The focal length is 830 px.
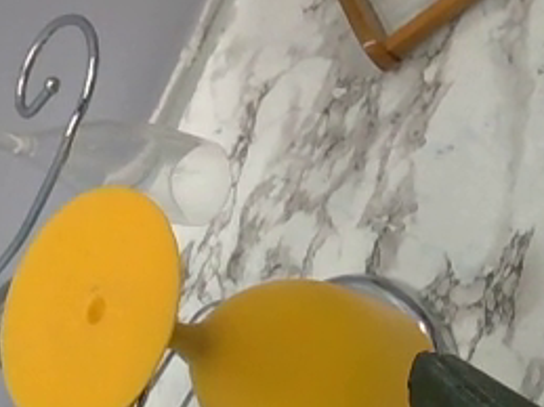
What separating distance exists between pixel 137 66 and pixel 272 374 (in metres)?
0.494

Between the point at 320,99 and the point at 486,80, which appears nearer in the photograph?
the point at 486,80

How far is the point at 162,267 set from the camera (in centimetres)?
23.0

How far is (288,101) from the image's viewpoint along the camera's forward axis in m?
0.659

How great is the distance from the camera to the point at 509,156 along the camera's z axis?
541mm

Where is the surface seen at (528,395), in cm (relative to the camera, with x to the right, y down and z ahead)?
(15.3, 11.6, 49.5)

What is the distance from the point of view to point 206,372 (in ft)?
0.936

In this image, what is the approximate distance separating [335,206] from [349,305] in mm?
292

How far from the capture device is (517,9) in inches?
22.19

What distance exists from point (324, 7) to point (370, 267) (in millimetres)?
216

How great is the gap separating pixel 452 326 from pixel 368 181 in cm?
12.4

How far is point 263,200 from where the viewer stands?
2.132 ft

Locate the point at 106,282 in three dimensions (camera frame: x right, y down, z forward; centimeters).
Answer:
(-4.9, 2.4, 24.2)

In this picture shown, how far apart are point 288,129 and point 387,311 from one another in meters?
0.330

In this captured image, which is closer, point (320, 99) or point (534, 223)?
point (534, 223)

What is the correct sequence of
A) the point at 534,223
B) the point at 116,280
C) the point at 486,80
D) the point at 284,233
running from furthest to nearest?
the point at 284,233
the point at 486,80
the point at 534,223
the point at 116,280

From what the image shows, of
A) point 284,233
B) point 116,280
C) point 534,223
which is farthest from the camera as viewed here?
point 284,233

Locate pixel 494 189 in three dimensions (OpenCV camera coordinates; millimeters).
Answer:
(142, -8, 541)

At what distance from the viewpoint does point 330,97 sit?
0.635m

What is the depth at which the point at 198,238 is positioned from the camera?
68.0 cm

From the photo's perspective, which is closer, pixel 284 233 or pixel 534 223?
pixel 534 223

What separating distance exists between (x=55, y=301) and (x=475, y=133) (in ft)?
1.233

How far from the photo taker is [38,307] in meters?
0.254
